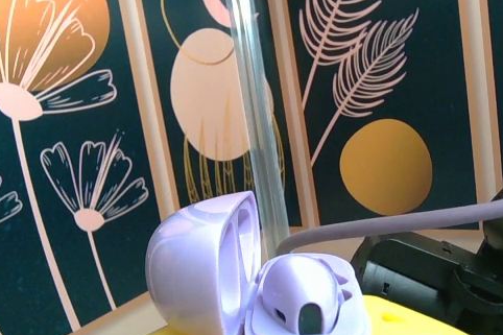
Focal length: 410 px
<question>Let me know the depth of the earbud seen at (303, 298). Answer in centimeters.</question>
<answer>6.5 centimeters, roughly.</answer>
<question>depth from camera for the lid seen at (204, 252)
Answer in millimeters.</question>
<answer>Estimated at 65 millimeters.</answer>
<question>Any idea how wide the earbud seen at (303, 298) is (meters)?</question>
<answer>Something like 0.014 meters.</answer>
